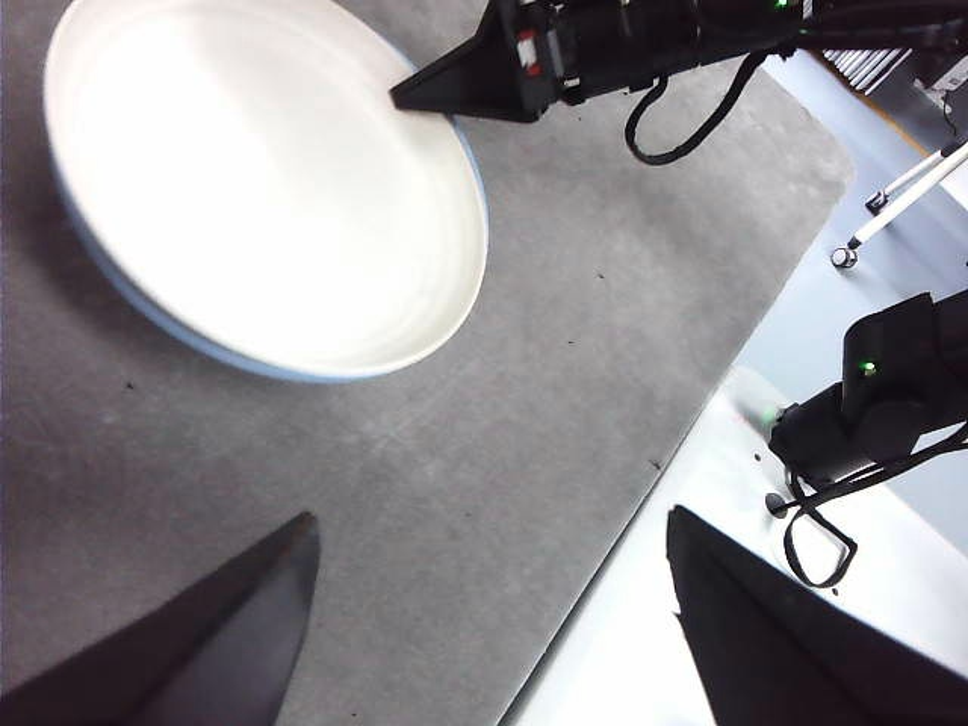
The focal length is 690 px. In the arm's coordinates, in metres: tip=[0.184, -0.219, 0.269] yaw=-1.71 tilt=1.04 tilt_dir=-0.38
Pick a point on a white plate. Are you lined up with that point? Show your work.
White plate: pixel (291, 220)
Spot straight below the gripper: below the image
Offset right in the image ≈ -0.052 m
Offset up in the image ≈ 0.220 m
Image right, in the arm's axes = (cos(yaw), sin(yaw)) = (cos(-1.71), sin(-1.71)) = (-0.139, -0.990)
Image up, in the arm's axes = (-sin(yaw), cos(yaw)) = (0.990, -0.139)
Move = offset right × image right + offset up × image up = -0.052 × (-0.139, -0.990) + 0.220 × (0.990, -0.139) = (0.225, 0.021) m
New position = tip + move = (0.184, -0.219) + (0.225, 0.021) = (0.409, -0.198) m
Length of the move = √(0.225² + 0.021²) = 0.226 m
Lined up (within 0.02 m)? 0.226 ≥ 0.02, so no
